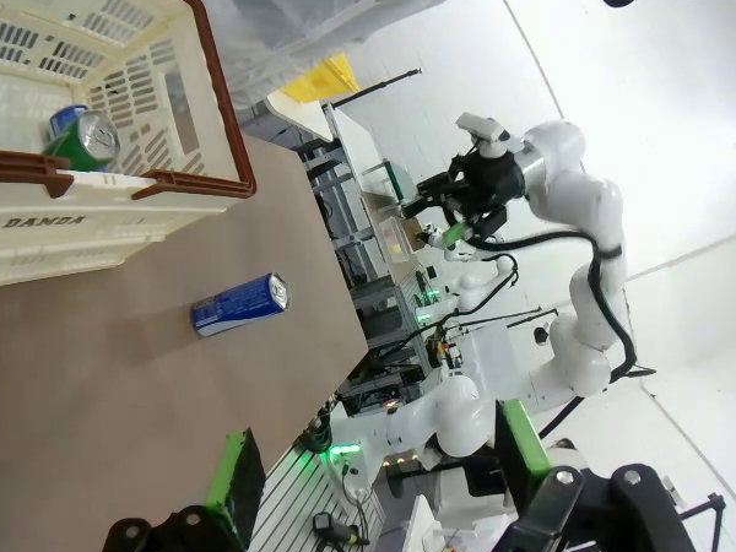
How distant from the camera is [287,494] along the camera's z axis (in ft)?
2.765

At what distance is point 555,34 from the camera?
336.3 centimetres

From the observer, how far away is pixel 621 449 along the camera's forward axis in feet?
10.614

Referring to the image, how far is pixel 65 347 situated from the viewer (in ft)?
1.259

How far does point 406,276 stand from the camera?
104.62 inches

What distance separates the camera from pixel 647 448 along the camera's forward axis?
10.058 ft

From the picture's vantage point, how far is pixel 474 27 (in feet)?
11.489

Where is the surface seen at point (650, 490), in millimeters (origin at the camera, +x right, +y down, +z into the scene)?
(67, 49, 81)

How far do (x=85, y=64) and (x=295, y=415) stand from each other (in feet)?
2.216

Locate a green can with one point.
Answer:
[84, 139]

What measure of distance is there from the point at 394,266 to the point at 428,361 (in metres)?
0.694

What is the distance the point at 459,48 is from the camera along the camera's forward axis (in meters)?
3.582

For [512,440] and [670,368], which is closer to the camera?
[512,440]

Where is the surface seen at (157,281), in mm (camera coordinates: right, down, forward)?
(-298, 6, 583)

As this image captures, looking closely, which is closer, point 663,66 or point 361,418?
point 361,418

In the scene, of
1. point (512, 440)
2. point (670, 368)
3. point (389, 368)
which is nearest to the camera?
point (512, 440)

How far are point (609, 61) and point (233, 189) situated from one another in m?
4.190

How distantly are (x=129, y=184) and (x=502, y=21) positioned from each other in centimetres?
412.1
